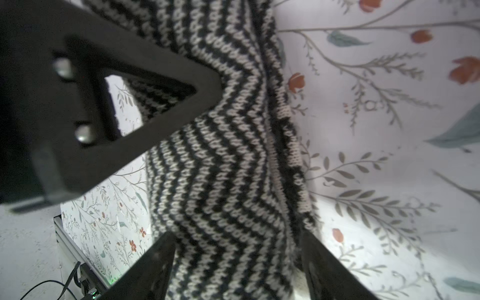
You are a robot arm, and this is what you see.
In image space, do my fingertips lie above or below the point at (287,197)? The fingertips appear below the point at (287,197) in the photo.
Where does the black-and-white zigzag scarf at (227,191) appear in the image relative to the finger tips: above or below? In the image, the black-and-white zigzag scarf at (227,191) is above the finger tips.
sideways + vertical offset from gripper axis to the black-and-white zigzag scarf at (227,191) Move the gripper 0.3 in to the left and 1.0 in up.
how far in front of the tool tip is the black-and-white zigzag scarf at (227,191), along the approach Looks like 0.5 in.
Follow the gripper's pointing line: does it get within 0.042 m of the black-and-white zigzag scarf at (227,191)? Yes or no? Yes
